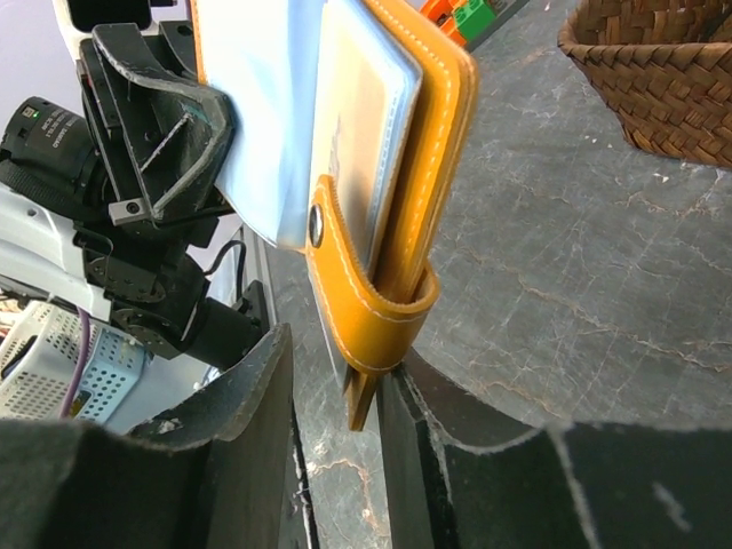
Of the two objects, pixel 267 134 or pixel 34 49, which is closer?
pixel 267 134

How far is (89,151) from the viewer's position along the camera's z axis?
293 mm

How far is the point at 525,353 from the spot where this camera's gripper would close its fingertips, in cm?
15.1

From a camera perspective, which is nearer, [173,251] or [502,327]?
[502,327]

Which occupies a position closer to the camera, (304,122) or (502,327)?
(304,122)

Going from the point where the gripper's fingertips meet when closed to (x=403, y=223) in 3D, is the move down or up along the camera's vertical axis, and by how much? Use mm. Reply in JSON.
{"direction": "up", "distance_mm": 27}

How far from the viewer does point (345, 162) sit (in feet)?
0.362

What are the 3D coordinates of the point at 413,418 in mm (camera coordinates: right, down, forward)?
(7, 23, 79)

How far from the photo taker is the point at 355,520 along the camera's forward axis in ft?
0.967

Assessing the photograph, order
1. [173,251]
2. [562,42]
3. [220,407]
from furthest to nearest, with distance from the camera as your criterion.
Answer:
[173,251] → [562,42] → [220,407]

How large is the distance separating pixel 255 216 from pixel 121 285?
0.742 feet

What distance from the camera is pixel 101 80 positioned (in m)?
0.233

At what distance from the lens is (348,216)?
11.1 cm

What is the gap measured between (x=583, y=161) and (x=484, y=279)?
91 mm

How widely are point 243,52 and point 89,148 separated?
19.0 cm

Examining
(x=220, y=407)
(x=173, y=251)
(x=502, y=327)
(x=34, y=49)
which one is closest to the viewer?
(x=220, y=407)

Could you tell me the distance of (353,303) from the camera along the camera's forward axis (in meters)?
0.094

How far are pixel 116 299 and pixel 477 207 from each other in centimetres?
29.5

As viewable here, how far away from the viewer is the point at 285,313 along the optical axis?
0.507m

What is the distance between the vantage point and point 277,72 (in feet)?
0.462

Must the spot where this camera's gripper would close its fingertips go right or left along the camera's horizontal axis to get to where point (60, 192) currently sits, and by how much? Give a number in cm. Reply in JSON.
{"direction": "left", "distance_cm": 18.2}

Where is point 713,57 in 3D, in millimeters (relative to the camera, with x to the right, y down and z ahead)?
(119, -75, 176)

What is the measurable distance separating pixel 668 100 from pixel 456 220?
169 millimetres

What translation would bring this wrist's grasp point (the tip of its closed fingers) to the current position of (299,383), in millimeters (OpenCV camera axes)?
(-47, 76, 270)

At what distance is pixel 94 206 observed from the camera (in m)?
0.315

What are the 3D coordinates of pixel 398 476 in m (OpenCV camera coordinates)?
(0.006, 0.037, 0.090)

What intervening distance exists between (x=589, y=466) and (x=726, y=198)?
0.808 feet
